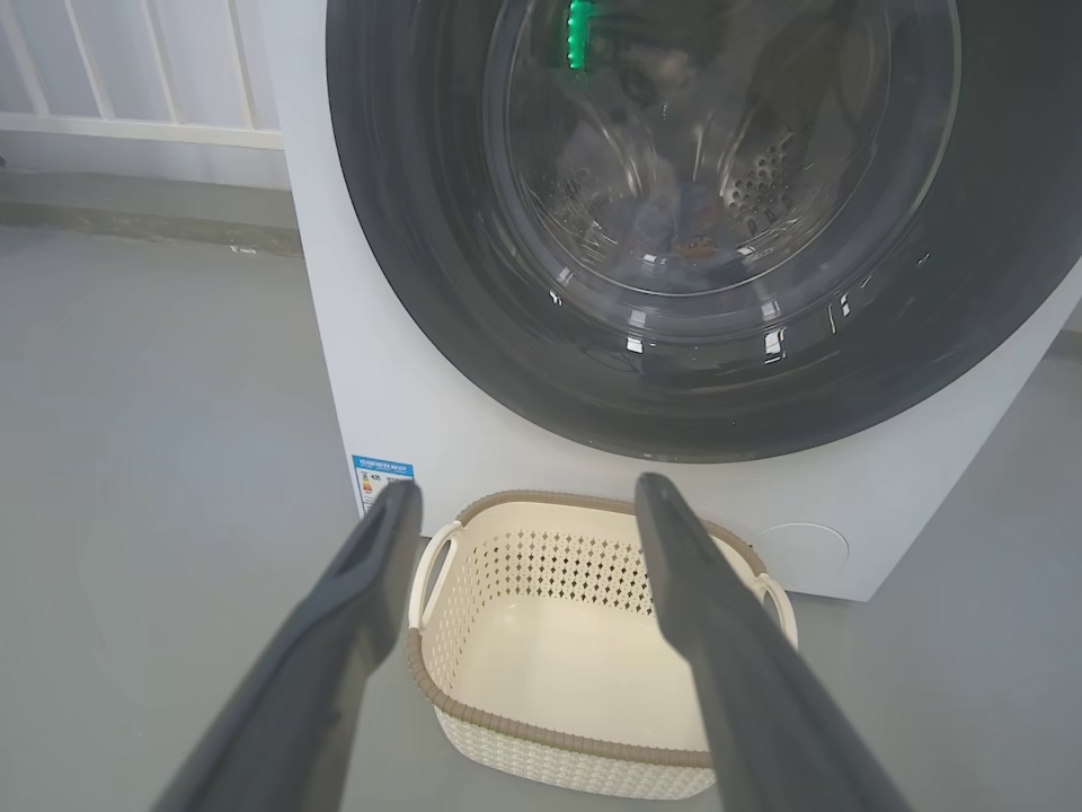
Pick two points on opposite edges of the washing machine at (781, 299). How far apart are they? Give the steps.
Real size ~ 57.4 cm
Edge pixels: (315, 299), (1075, 299)
Apparent size = 1075 - 315 = 760 px
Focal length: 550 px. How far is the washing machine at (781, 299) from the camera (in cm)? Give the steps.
Depth = focal length * real size / apparent size = 550 * 57.4 / 760 = 41.5 cm
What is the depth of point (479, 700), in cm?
49.9
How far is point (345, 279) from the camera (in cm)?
44.1
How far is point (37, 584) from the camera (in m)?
0.55
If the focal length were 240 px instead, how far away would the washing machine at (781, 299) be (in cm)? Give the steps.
Depth = focal length * real size / apparent size = 240 * 57.4 / 760 = 18.1 cm
